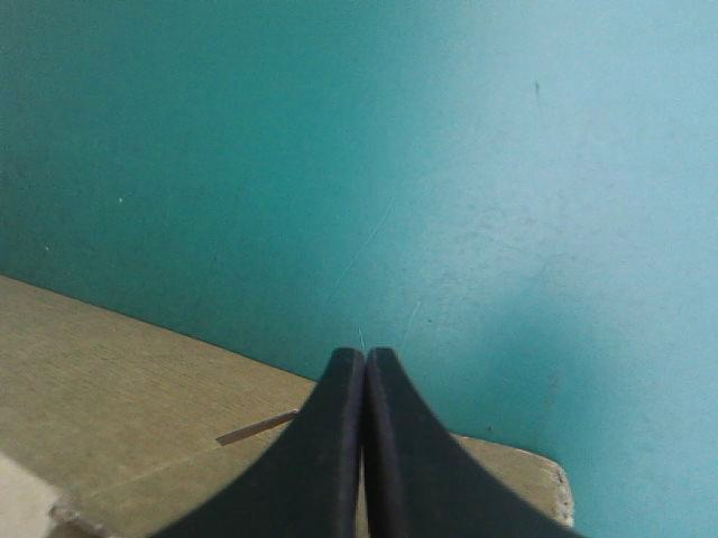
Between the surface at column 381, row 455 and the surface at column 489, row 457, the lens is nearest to the surface at column 381, row 455.
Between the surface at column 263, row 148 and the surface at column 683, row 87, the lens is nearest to the surface at column 683, row 87.
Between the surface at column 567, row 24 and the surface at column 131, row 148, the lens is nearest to the surface at column 567, row 24.
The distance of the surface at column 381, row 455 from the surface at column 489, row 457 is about 185mm.
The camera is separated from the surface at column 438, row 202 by 286mm.
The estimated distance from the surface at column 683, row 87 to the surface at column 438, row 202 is 122mm.
